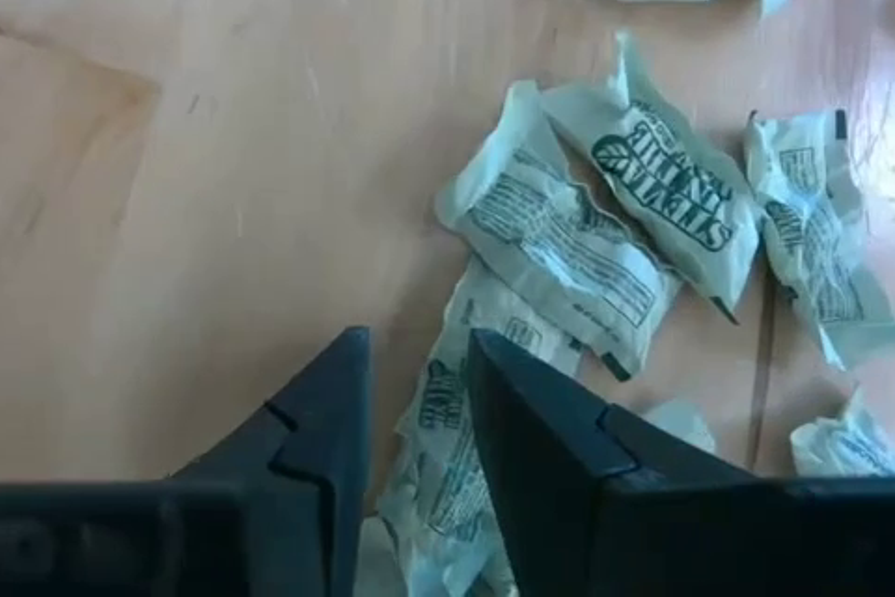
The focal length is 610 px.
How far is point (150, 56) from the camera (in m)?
0.109
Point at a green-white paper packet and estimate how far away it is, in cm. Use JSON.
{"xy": [798, 168], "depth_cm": 13.4}
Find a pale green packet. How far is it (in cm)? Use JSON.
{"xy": [554, 245], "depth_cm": 11.5}
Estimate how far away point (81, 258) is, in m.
0.102
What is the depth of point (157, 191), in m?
0.106
